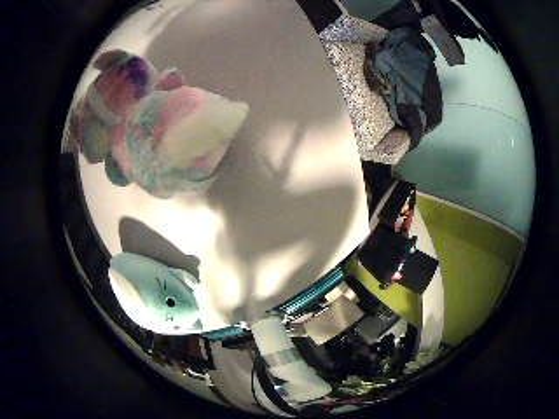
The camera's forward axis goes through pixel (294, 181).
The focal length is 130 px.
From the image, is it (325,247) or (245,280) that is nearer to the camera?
(245,280)

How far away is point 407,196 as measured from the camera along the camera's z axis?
0.745 m

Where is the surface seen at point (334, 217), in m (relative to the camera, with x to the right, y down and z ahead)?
(0.062, 0.061, 0.202)

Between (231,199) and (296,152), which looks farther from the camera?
(296,152)

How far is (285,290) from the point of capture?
0.200 m

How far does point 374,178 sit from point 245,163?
5.726ft

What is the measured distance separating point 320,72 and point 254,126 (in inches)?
4.40

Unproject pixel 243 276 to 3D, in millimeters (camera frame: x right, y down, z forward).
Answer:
(-77, 142, 154)

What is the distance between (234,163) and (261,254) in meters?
0.123

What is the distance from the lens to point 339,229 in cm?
21.7

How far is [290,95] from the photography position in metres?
0.128

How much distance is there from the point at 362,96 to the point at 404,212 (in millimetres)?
1038

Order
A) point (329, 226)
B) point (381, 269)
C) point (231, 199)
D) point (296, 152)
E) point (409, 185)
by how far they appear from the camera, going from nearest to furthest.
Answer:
point (231, 199)
point (296, 152)
point (329, 226)
point (381, 269)
point (409, 185)

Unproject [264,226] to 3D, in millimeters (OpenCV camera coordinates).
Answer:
(-39, 57, 151)

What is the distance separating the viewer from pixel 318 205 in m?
0.181

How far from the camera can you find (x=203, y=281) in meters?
0.127

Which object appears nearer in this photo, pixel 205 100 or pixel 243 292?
pixel 205 100

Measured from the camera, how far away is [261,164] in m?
0.134

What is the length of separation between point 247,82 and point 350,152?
0.532 feet

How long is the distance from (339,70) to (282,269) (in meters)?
0.777

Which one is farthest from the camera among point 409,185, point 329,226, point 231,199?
point 409,185

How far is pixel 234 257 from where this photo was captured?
142 millimetres

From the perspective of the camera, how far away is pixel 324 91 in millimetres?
144
